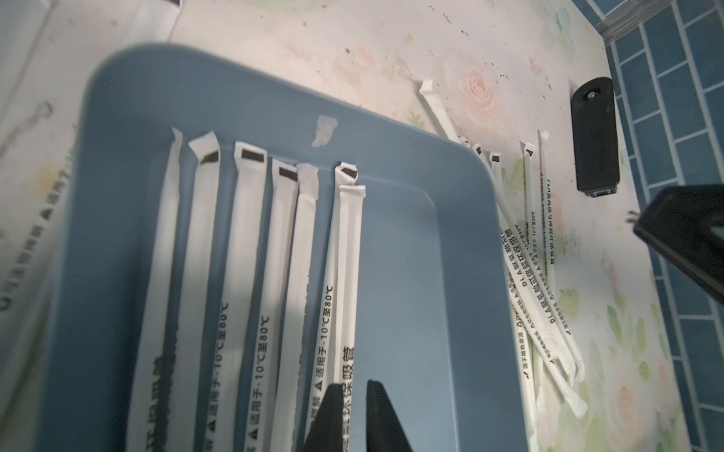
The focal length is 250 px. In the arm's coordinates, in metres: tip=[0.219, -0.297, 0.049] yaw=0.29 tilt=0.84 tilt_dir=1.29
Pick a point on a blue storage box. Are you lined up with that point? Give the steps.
Blue storage box: at (433, 344)
Going straight down, the gripper lands at: (323, 368)
Error right in the image ≈ 0.079 m
Error up in the image ≈ 0.003 m
Image right, in the arm's axes = (cos(yaw), sin(yaw)) = (cos(0.29), sin(0.29)) = (0.958, 0.286)
Image up, in the arm's axes = (-sin(yaw), cos(yaw)) = (-0.286, 0.958)
Move = error right * image right + error up * image up = 0.079 * (0.958, 0.286) + 0.003 * (-0.286, 0.958) = (0.075, 0.025) m
Target = tip + move = (0.219, -0.297) + (0.075, 0.025) = (0.294, -0.272) m
Length of the move = sqrt(0.075^2 + 0.025^2) = 0.079 m
Lined up (within 0.02 m)? 0.079 >= 0.02, so no
